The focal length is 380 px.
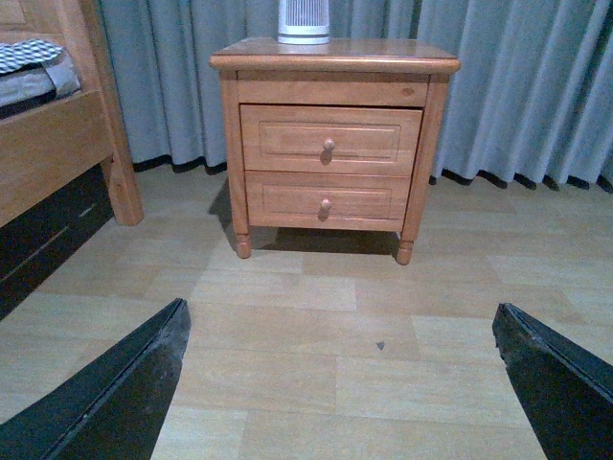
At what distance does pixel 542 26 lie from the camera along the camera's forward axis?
1.064 meters

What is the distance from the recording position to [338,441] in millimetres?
578

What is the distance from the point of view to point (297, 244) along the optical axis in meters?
1.054

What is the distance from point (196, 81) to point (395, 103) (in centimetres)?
71.5

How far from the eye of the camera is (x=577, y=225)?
1.148m

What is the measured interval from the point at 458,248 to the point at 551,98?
1.879 feet

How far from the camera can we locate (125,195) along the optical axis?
1071 millimetres

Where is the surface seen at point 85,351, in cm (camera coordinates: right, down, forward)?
(-41.7, 21.9, 71.7)

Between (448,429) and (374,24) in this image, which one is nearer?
(448,429)

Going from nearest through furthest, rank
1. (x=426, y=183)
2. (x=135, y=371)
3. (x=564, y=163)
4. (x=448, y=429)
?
1. (x=135, y=371)
2. (x=448, y=429)
3. (x=426, y=183)
4. (x=564, y=163)

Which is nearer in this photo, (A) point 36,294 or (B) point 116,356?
(B) point 116,356

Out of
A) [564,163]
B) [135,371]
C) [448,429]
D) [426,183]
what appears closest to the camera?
[135,371]

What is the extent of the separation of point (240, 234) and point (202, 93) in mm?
535

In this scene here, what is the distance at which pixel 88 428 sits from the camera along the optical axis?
2.46 inches

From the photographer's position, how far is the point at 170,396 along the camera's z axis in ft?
0.296

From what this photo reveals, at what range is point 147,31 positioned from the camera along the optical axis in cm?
114.4

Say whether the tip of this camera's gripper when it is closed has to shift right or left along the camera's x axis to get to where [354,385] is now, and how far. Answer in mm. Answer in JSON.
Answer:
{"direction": "right", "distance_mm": 76}

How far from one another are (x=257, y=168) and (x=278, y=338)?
14.71 inches

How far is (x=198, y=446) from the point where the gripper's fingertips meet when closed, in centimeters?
57.9

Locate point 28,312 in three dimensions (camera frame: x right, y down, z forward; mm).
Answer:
(-596, 166, 811)

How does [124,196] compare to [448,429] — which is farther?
[124,196]

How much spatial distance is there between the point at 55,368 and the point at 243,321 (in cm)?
34.7

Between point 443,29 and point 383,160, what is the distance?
50.3cm

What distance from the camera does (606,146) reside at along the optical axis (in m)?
1.188

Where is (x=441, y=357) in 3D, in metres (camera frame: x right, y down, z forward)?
(0.254, 0.230, 0.716)

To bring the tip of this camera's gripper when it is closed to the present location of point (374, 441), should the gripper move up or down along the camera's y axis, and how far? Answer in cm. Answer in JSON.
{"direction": "down", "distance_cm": 29.2}

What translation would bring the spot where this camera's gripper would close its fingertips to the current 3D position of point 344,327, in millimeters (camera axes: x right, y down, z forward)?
(70, 168, 690)
